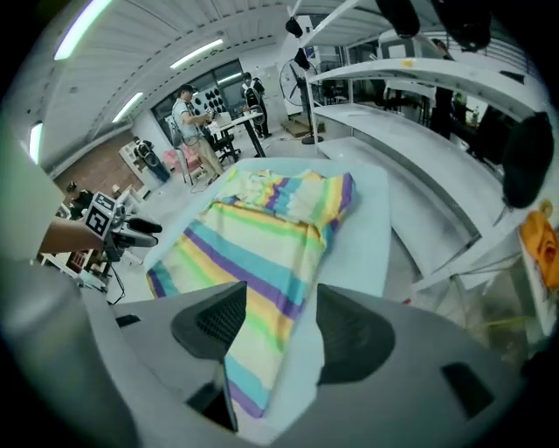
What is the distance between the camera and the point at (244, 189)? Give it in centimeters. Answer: Estimated at 36.9 centimeters.
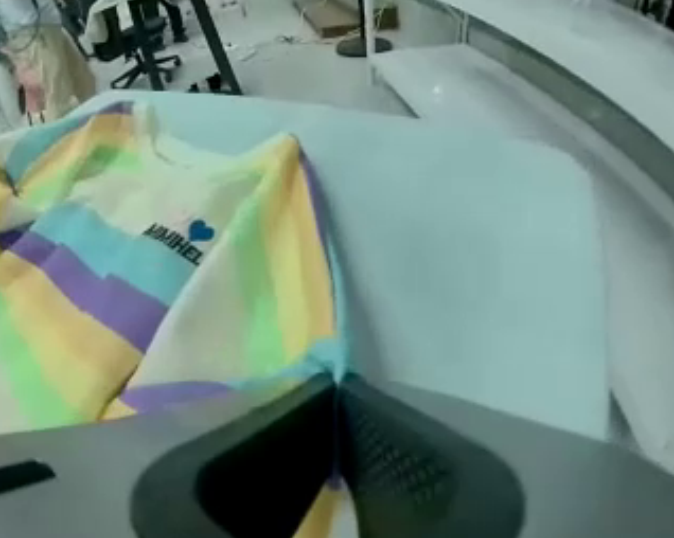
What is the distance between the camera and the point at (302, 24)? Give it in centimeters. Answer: Estimated at 248.6 centimeters.
